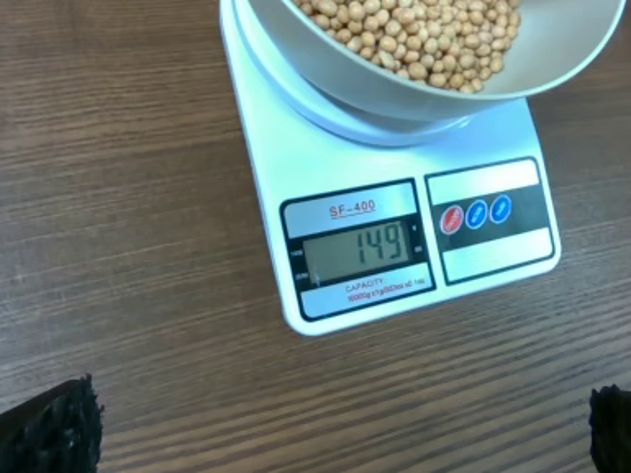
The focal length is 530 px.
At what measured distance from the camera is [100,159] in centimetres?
24.9

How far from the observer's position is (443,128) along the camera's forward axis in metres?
0.25

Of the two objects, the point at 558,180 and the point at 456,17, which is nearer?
the point at 456,17

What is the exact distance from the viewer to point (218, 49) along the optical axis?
10.62 inches

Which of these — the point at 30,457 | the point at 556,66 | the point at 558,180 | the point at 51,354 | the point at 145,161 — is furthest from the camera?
the point at 558,180

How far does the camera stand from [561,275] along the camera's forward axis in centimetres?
29.0

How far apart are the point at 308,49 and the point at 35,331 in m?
0.16

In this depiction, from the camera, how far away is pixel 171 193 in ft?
0.83

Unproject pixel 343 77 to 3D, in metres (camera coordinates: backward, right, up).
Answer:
(-0.190, 0.010, 0.057)

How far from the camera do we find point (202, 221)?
0.25 metres

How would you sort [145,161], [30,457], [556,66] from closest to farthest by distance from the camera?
[30,457], [556,66], [145,161]

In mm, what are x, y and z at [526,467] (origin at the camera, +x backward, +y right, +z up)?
(-266, 109, -118)

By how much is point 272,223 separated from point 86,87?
0.11m

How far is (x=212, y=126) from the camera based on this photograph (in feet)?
0.86

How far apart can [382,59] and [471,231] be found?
9.7 cm

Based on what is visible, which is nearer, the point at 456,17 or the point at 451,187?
the point at 456,17

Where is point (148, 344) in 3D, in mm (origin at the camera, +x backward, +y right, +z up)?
(-239, -72, -47)

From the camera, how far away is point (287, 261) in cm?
23.9

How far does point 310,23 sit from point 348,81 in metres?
0.03

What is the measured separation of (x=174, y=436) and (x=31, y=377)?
6.3cm

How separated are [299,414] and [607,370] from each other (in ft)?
0.57

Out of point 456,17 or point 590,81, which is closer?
point 456,17

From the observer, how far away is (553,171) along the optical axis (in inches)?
11.84
